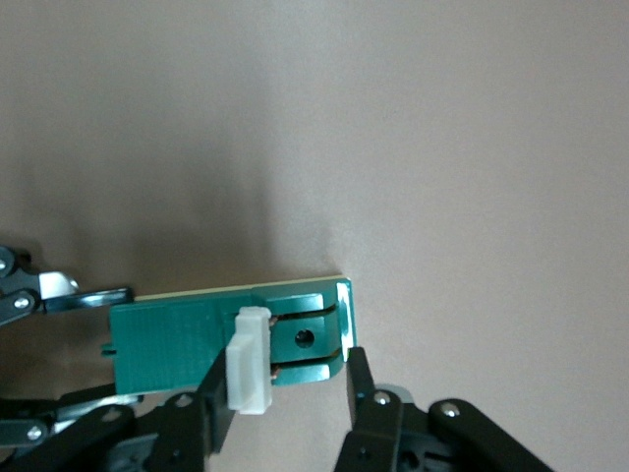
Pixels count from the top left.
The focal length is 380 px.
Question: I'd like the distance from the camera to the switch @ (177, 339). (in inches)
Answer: 7.1in.

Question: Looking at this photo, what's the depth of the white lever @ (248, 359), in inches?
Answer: 5.7in.

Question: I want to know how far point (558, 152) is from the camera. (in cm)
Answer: 24.2cm.

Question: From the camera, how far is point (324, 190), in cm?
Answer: 22.1cm.

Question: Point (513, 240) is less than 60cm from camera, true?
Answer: Yes.

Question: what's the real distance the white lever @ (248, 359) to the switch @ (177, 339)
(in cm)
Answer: 5.4cm.

